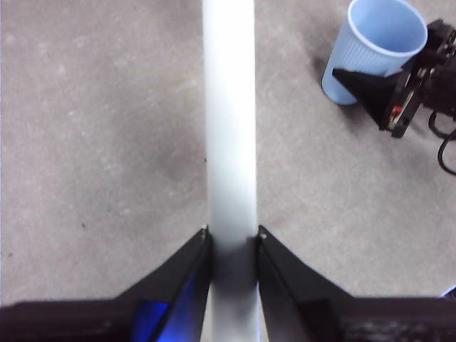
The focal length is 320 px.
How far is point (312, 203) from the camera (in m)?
0.37
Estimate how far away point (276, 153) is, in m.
0.39
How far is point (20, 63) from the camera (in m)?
0.40
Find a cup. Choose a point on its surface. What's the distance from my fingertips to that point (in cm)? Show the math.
Where the fingertips would meet: at (233, 236), depth ~ 13.3 cm
Cup: at (383, 32), depth ~ 36.8 cm
Forward = object depth - fingertip depth = 36.8 - 13.3 = 23.5 cm
Right of the fingertips ~ 17.0 cm
Down from the fingertips ~ -18.4 cm
Total distance = sqrt(forward**2 + right**2 + down**2) = sqrt(23.5**2 + 17.0**2 + (-18.4)**2) = 34.3 cm
